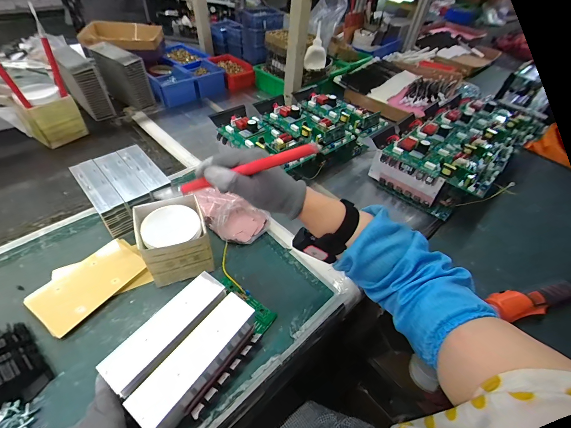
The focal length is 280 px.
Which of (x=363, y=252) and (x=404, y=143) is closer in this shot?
(x=363, y=252)

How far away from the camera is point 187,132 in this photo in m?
0.872

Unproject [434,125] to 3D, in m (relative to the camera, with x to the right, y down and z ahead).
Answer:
(0.414, -0.244, 0.771)

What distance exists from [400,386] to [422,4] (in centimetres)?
144.2

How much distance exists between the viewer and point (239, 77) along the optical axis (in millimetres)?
1050

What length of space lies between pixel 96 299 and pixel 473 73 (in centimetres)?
153.5

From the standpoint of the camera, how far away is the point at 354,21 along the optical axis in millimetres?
1347

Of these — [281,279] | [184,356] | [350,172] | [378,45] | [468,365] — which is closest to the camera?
[468,365]

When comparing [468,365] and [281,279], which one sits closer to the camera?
[468,365]

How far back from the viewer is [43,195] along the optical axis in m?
0.634

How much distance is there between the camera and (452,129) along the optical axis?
778 mm

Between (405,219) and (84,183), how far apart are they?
72.9 centimetres

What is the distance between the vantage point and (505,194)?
2.578ft

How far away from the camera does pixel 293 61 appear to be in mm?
813

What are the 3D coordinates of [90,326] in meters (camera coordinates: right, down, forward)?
(-0.312, 0.181, 0.446)

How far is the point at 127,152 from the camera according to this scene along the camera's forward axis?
2.075ft

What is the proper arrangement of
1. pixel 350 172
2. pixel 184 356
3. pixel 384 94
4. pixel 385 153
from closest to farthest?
pixel 184 356, pixel 385 153, pixel 350 172, pixel 384 94

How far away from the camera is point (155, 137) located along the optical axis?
31.78 inches

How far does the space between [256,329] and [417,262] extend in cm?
26.8

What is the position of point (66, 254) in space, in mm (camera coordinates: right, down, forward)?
(-417, 76, 529)

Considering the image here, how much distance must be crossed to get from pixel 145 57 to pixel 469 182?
3.915 ft

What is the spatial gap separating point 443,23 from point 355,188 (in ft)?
5.812
